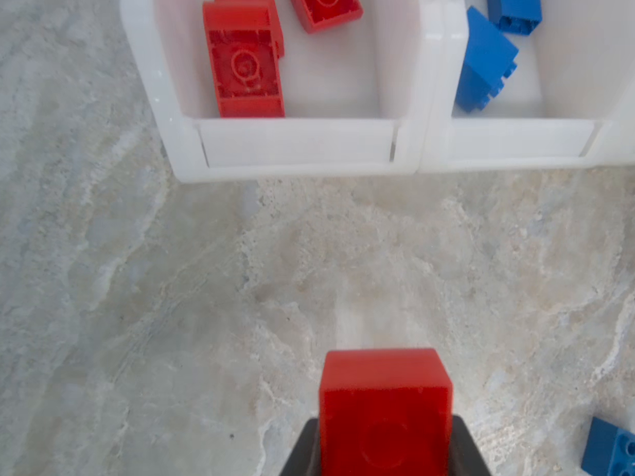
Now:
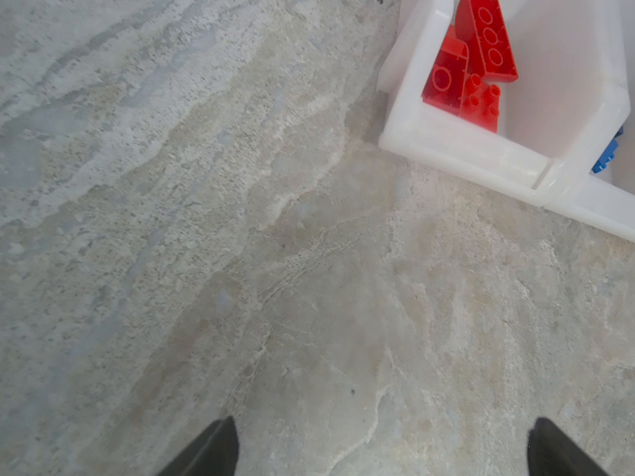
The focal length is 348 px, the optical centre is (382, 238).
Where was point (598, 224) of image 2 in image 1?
[497, 167]
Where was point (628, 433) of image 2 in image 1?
[579, 380]
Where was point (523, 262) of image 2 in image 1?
[420, 234]
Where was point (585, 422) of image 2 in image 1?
[521, 385]
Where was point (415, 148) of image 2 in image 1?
[218, 173]
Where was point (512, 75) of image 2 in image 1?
[354, 11]
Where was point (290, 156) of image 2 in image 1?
[106, 218]
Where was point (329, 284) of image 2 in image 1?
[183, 339]
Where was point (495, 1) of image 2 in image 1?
out of view
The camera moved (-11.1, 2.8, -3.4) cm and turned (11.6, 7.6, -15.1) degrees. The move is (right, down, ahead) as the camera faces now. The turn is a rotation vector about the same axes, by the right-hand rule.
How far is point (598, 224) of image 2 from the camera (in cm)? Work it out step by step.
In image 1: (497, 167)
Lens distortion: small
Corrected for the turn = (497, 167) rotated by (-11.6, -7.6, 15.1) degrees = (452, 264)
Parallax in x = 452 − 598 = -146 px
Pixels from centre = 452 − 382 = 70 px
Depth = (focal length × move right − pixels from centre × move ahead) ÷ parallax = (348 × (-11.1) − 70 × (-3.4)) ÷ (-146) = (-3862.8 − (-238)) ÷ (-146) = -3624.8 ÷ (-146) = 24.8 cm
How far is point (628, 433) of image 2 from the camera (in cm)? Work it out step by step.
In image 1: (579, 380)
Lens distortion: small, but non-square pixels can throw off triangulation
Estimated depth ≈ 25.2 cm
